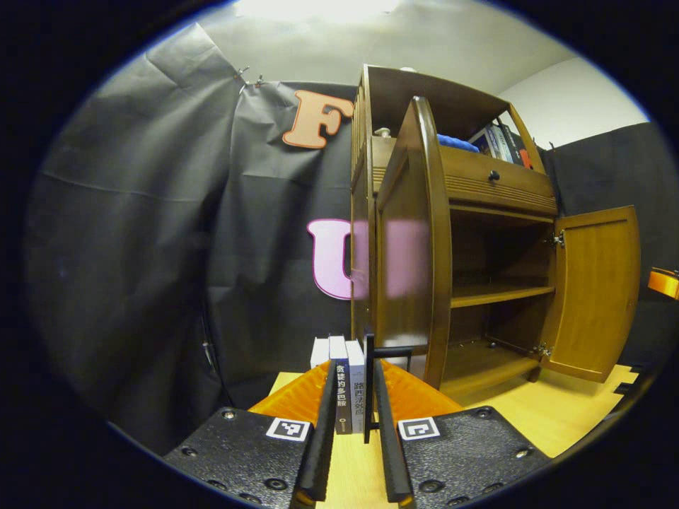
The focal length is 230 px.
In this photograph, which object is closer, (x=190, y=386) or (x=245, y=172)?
(x=190, y=386)

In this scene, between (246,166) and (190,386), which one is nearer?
(190,386)

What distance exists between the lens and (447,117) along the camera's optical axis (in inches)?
25.42

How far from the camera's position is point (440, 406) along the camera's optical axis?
74mm

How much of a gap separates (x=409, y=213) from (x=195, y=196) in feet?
1.670

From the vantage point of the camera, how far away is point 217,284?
52.7cm

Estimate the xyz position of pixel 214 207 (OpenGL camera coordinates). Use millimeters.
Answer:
(-335, 143, -528)

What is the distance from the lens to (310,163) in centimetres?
70.7

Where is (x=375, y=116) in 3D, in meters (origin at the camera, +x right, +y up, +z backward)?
(0.126, 0.587, -0.693)

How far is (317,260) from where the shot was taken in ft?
2.277

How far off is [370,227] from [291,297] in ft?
1.317

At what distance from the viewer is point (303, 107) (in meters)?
0.702

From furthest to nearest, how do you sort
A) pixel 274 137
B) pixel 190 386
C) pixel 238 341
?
pixel 274 137 > pixel 238 341 > pixel 190 386

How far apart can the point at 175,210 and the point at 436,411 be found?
0.565 m

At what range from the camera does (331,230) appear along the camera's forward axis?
69.9cm

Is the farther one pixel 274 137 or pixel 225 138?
pixel 274 137

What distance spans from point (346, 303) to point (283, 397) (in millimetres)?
631

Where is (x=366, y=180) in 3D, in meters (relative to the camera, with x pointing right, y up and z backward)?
(0.049, 0.162, -0.412)

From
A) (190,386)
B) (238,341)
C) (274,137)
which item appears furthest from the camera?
(274,137)

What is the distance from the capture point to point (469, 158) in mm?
393

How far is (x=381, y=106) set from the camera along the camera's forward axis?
63.6cm

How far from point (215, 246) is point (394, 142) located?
51.1 centimetres

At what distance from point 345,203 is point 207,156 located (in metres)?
0.462
